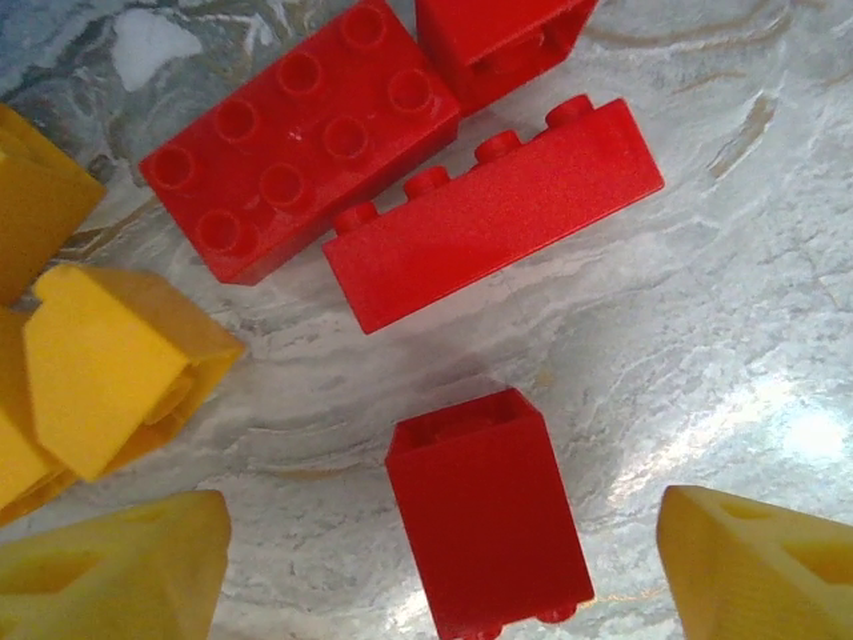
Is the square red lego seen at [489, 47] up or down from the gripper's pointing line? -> up
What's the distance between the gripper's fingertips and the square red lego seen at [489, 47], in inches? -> 3.4
